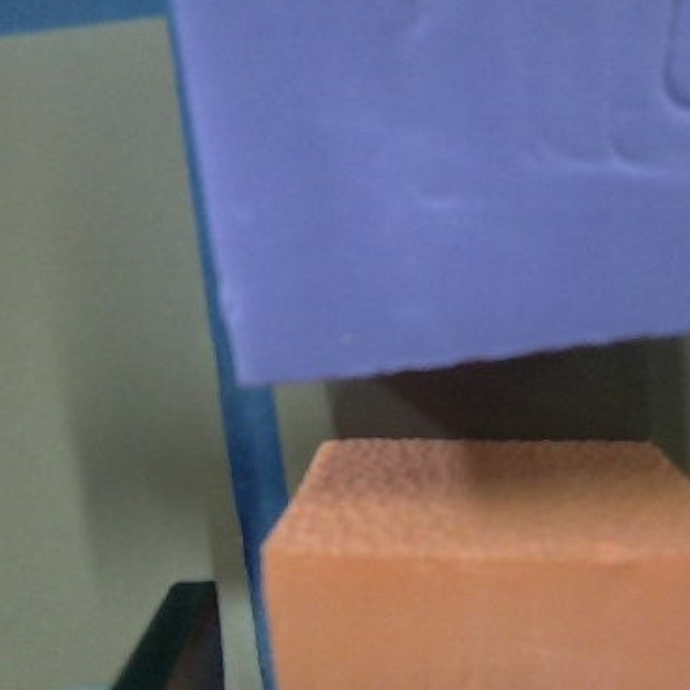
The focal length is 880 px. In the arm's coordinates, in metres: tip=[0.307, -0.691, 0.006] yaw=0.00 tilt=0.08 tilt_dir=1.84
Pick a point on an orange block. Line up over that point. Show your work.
Orange block: at (518, 651)
Where the gripper would land: (482, 600)
Offset right in the picture ≈ 0.003 m
Offset up in the picture ≈ 0.014 m (measured in the arm's xy plane; from this camera angle, the point appears below the landing spot)
Picture right, in the arm's axes = (cos(yaw), sin(yaw)) = (cos(0.00), sin(0.00)) = (1.000, 0.000)
Picture up, in the arm's axes = (-sin(yaw), cos(yaw)) = (0.000, 1.000)
Move = offset right × picture right + offset up × picture up = 0.003 × (1.000, 0.000) + 0.014 × (0.000, 1.000) = (0.003, 0.014) m
Target = tip + move = (0.307, -0.691) + (0.003, 0.014) = (0.310, -0.677) m
Length of the move = √(0.003² + 0.014²) = 0.014 m
Lined up already (within 0.02 m)? 0.014 < 0.02, so yes
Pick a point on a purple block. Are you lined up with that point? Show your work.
Purple block: at (479, 150)
Where the gripper would land: (482, 600)
Offset right in the picture ≈ -0.002 m
Offset up in the picture ≈ 0.072 m
Picture right, in the arm's axes = (cos(yaw), sin(yaw)) = (cos(0.00), sin(0.00)) = (1.000, 0.000)
Picture up, in the arm's axes = (-sin(yaw), cos(yaw)) = (0.000, 1.000)
Move = offset right × picture right + offset up × picture up = -0.002 × (1.000, 0.000) + 0.072 × (0.000, 1.000) = (-0.002, 0.072) m
Target = tip + move = (0.307, -0.691) + (-0.002, 0.072) = (0.305, -0.619) m
Length of the move = √((-0.002)² + 0.072²) = 0.072 m
Lined up (within 0.02 m)? 0.072 ≥ 0.02, so no
